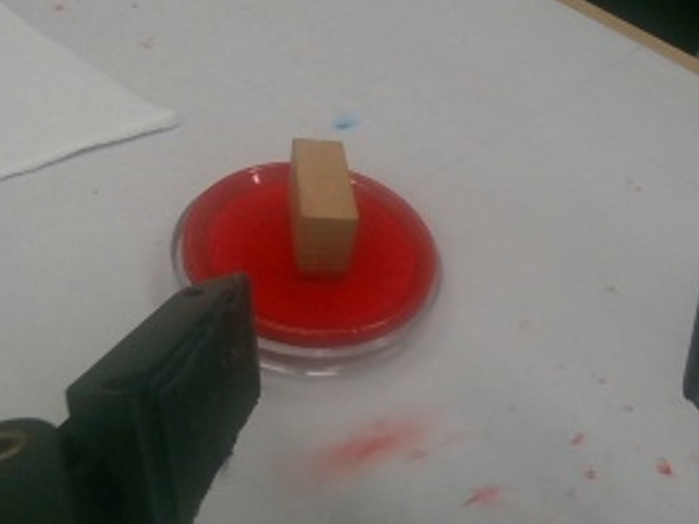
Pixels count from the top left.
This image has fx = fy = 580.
Input: Before I go further, how long is the wooden stamp block located at [322, 208] in cm? Number only.
Output: 4
Input: i wonder if the wooden stamp block located at [322, 208] is wider than 4 cm
Output: No
Input: What distance separates the wooden stamp block located at [322, 208] from the camera in cm? Number only.
Output: 15
